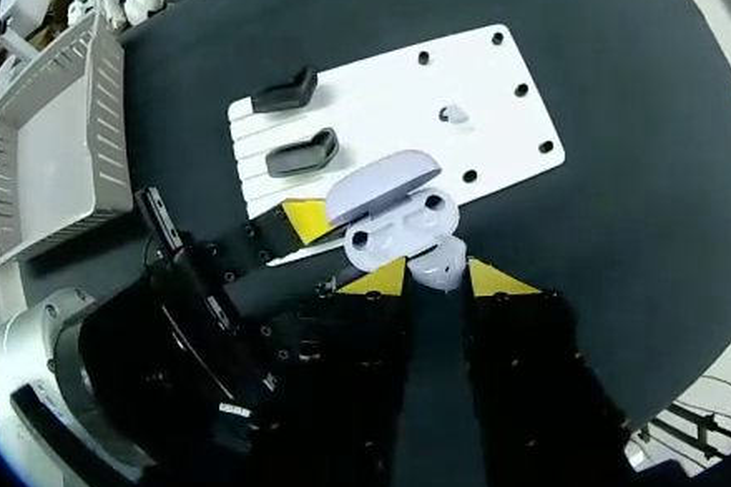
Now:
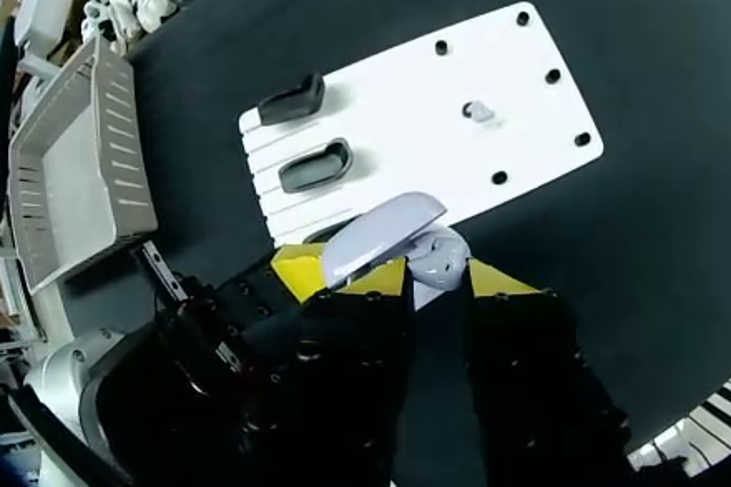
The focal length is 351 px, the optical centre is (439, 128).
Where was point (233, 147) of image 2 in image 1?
[220, 133]
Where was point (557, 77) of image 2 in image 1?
[525, 91]
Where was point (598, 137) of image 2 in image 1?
[561, 146]
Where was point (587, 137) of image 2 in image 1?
[550, 145]
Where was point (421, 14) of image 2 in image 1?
[407, 26]
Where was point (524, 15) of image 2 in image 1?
[498, 36]
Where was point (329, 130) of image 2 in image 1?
[316, 123]
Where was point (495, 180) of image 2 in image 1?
[466, 178]
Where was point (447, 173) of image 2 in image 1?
hidden
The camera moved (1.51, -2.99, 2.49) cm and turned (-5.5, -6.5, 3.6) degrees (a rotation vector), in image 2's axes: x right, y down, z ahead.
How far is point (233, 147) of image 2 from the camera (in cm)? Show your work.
Same point in image 1: (220, 133)
Lens distortion: too large to triangulate
Depth ≈ 29.7 cm
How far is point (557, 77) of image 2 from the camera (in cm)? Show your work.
Same point in image 1: (525, 91)
Lens distortion: small
With the camera's turn undone = (525, 91) rotated by (5.5, 6.5, -3.6) degrees = (567, 48)
Parallax in y = 48 − 77 = -29 px
Pixels from centre = 48 − 128 = -80 px
Depth = (focal length × move down − pixels from centre × move ahead) / parallax = (351 × (-2.99) − (-80) × 2.49) / (-29) = (-1049.49 − (-199.2)) / (-29) = -850.29 / (-29) = 29.3 cm
